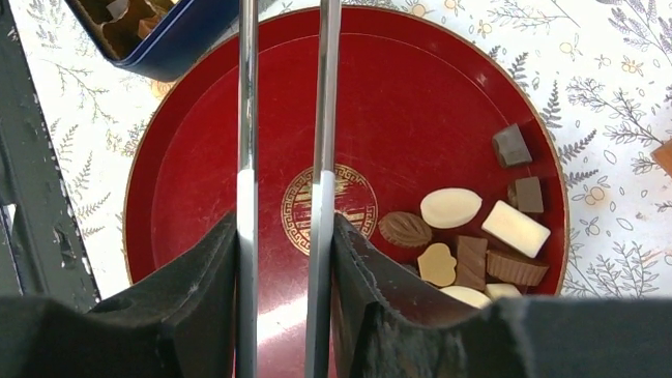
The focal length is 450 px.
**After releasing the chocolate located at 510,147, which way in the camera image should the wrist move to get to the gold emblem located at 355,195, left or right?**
Left.

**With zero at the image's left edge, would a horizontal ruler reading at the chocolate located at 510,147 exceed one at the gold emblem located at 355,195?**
Yes.

